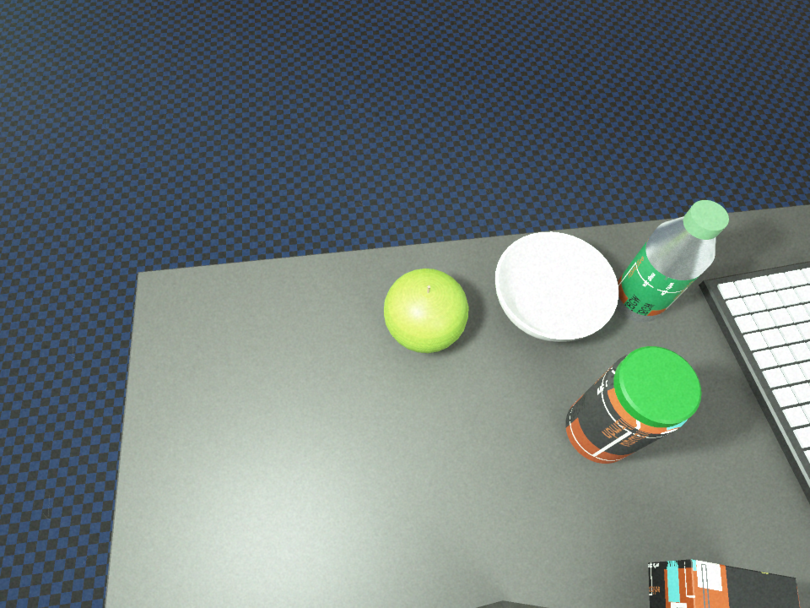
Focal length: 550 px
Question: Checking: how far is the bowl at <556, 286> from my camera right now in centimetres? Round it.
Answer: 57 centimeters

Question: how far away is the bottle at <670, 262> from the camera in this shot
Give it in centimetres. Round it.
Answer: 47 centimeters

Question: how far between the bowl at <556, 286> and the jar at <634, 404>
Give it in centimetres. Round it.
Answer: 21 centimeters

Question: For this image, determine the depth of the jar at <634, 404>. Give it in centimetres. Round it.
Answer: 38 centimeters

Question: What's the range from the camera to the spot at <683, 572> in centimetres? Round it.
Answer: 40 centimeters

Question: How big is the depth gap between the spot at <67, 154> and the spot at <769, 589> in centimetres? Round it.
Answer: 133 centimeters

